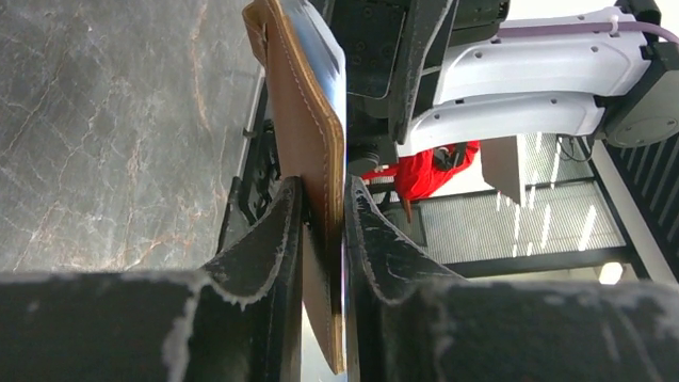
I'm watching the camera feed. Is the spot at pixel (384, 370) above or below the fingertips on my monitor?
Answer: below
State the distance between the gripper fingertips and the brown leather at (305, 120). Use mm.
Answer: 40
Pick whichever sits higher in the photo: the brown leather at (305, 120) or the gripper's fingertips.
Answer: the brown leather at (305, 120)
